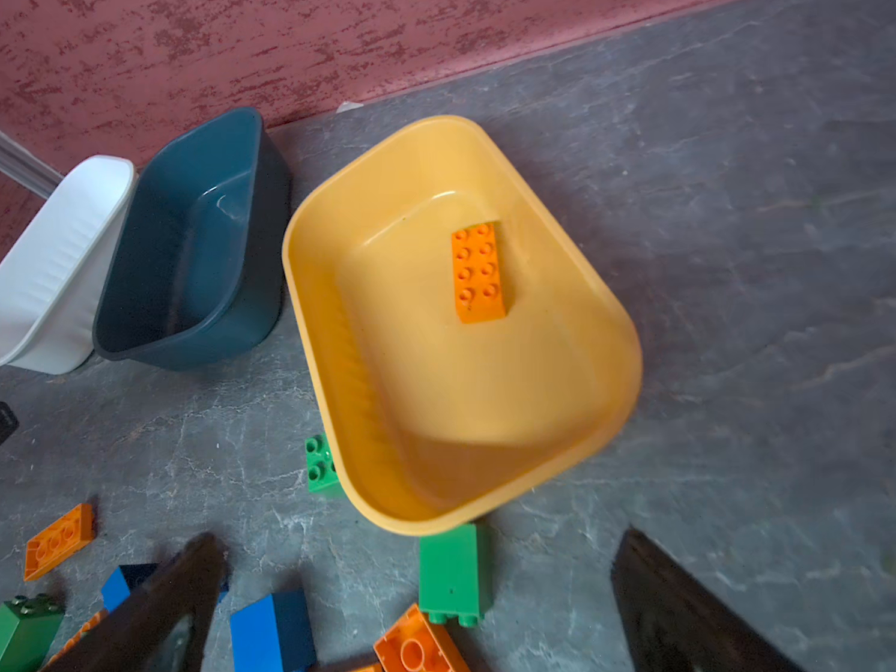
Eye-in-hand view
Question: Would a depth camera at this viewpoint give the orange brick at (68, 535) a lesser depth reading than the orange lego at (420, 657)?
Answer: No.

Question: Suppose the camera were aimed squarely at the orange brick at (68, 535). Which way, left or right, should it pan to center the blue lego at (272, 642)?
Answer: Right.

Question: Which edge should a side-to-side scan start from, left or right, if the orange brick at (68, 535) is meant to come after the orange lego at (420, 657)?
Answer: Right.

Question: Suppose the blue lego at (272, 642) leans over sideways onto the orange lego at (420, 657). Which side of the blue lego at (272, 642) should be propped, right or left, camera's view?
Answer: Right.

